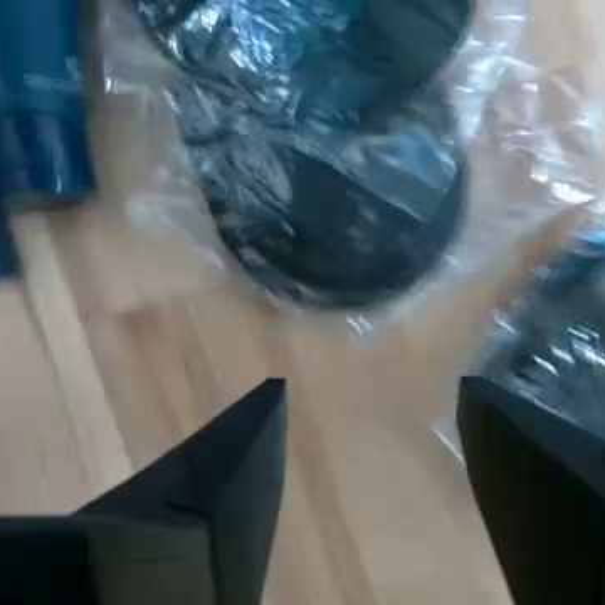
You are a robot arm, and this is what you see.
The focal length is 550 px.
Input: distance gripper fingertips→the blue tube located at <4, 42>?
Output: 11.9 cm
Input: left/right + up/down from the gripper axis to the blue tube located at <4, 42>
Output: 8.7 cm left, 6.8 cm up
